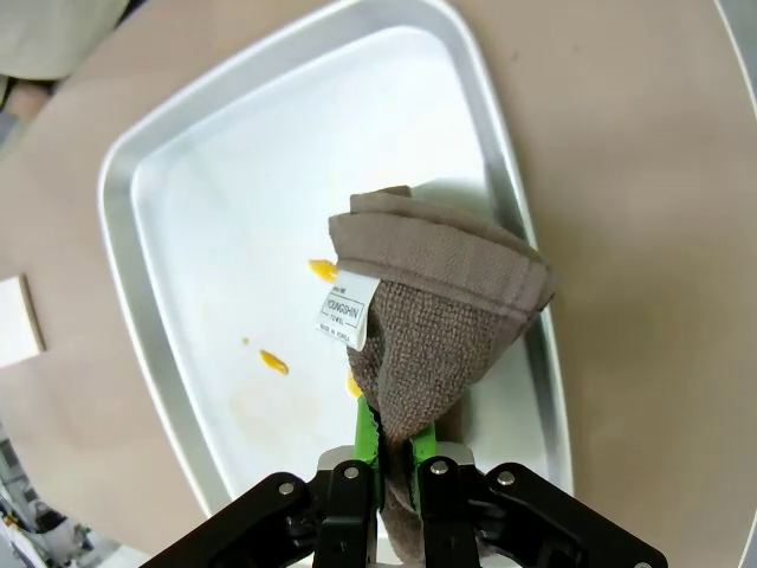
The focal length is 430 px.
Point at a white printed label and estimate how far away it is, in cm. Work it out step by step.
Position in the image: (337, 311)
Endpoints: (338, 339), (355, 274)
Apparent span = √((355 − 338)² + (339 − 274)²) = 67 px
Physical span ≈ 2.0 cm
Depth = focal length × physical span ÷ apparent span = 430 × 2.0 ÷ 67 = 12.8 cm
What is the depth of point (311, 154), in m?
0.24
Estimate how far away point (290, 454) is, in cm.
30.4
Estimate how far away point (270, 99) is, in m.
0.25
